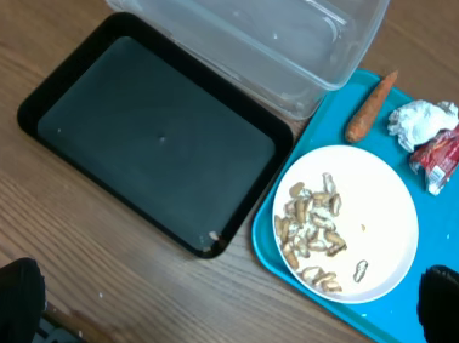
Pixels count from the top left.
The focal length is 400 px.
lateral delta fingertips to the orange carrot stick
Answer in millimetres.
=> right by 162 mm
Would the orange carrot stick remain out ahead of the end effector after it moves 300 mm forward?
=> yes
